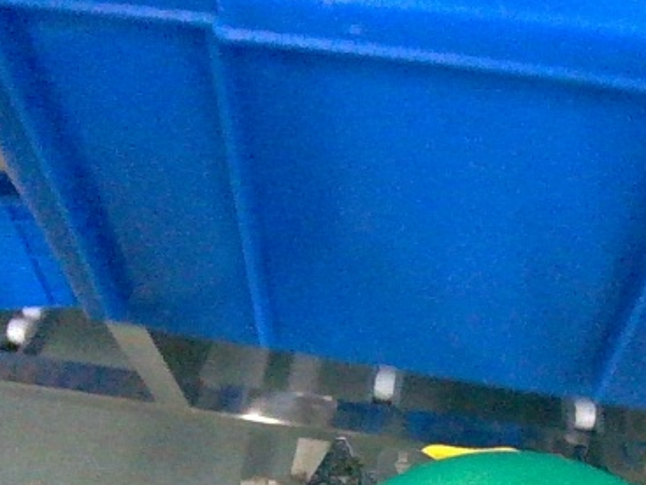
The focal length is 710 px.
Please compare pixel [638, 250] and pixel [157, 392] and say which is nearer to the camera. pixel [638, 250]
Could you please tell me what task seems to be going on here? The gripper seems to be working close to a storage bin on a rack, perhaps to pick something from it or place something in it.
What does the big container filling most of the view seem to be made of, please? Moulded plastic
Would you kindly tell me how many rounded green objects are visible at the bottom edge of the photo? There is one rounded green object at the bottom edge.
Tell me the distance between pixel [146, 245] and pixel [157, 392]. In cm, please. 53.5 cm
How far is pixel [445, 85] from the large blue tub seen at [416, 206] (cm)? 4.8 cm
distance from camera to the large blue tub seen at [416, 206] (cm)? 22.9 cm
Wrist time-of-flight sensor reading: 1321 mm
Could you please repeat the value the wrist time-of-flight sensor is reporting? The wrist time-of-flight sensor is reporting 1321 mm.
